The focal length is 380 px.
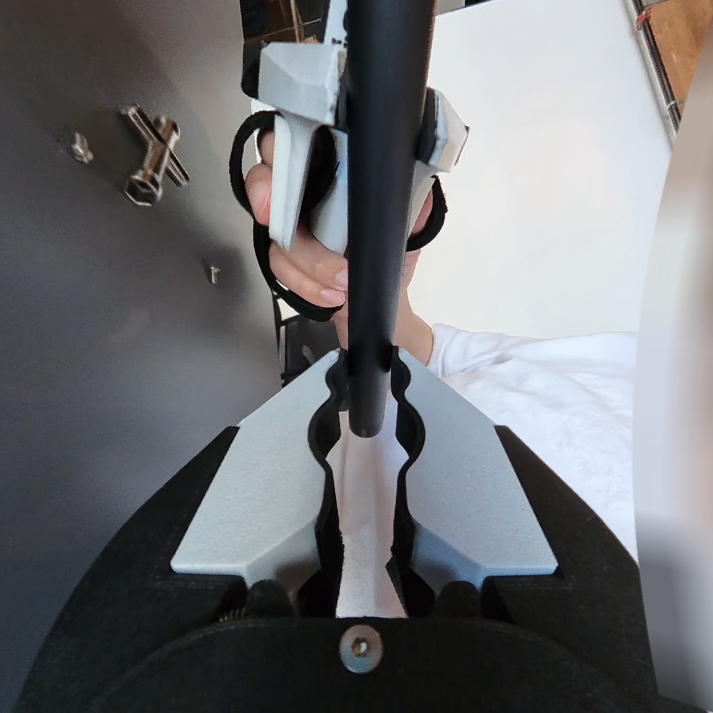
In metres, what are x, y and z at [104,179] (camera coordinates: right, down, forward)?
(-0.076, -0.053, 0.123)

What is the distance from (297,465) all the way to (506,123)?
117.81 inches

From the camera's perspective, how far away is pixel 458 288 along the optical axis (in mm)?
2279

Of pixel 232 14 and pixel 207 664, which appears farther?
pixel 232 14

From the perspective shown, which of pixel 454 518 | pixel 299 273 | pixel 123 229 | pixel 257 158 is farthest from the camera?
pixel 257 158

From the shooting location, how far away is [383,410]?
152mm

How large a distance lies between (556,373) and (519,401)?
0.059 meters

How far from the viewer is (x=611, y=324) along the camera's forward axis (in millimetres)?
2042

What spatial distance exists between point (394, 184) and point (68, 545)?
0.367 ft

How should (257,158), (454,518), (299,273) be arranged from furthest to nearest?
(257,158)
(299,273)
(454,518)

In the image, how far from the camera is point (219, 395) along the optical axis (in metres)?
0.161

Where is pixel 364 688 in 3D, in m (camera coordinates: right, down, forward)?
(0.001, 0.041, 0.043)

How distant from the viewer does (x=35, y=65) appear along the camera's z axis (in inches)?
4.27

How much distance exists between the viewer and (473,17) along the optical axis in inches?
107.01

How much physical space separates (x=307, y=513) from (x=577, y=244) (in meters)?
2.580

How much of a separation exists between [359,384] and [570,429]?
236 mm

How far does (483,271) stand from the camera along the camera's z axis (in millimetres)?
2270

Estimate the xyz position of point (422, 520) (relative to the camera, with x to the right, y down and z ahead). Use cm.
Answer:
(1.3, 3.1, 6.8)

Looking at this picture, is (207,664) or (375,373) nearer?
(207,664)

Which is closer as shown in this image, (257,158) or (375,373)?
(375,373)

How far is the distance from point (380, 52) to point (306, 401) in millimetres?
78

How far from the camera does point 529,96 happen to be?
250.0 centimetres

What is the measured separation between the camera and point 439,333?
420 mm
